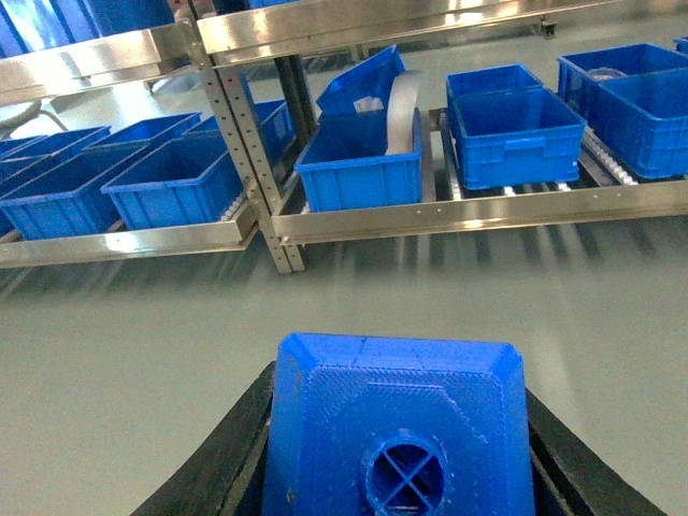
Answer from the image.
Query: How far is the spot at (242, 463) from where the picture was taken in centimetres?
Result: 6.7 cm
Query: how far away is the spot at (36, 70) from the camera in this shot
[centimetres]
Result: 107.3 cm
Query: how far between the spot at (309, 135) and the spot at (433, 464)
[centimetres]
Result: 200.5 cm
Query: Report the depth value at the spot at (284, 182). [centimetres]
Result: 171.7 cm
